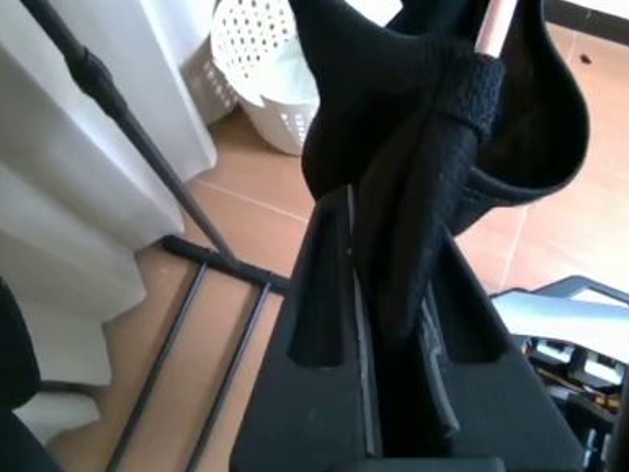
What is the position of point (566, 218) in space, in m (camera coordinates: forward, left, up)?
(1.306, -0.630, 0.045)

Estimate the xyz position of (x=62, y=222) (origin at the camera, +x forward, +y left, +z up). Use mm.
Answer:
(942, 438, 23)

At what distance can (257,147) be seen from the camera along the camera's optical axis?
4.666 feet

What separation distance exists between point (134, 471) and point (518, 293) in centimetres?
90.2

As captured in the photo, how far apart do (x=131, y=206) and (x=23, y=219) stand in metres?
0.280

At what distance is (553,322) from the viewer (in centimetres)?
98.2

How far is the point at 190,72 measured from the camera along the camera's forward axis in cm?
110.7

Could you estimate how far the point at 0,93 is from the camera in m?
0.696

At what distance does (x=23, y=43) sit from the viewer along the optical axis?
678mm

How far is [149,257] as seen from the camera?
134.1cm

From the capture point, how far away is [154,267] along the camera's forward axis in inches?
52.43

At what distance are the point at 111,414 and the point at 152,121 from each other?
663 millimetres

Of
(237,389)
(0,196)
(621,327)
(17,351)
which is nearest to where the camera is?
(17,351)

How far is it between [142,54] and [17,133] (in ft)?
0.931

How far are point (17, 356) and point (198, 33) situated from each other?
28.35 inches

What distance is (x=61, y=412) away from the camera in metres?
1.055

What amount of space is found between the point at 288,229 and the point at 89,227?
1.543ft

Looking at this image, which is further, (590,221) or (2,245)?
(590,221)

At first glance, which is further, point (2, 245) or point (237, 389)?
point (237, 389)

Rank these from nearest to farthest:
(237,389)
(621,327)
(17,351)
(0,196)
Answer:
(17,351) < (0,196) < (621,327) < (237,389)

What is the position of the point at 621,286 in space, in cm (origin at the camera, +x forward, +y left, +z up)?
(123.5, -73.2, -12.0)

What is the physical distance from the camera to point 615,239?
1.276m

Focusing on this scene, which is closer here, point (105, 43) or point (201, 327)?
point (105, 43)
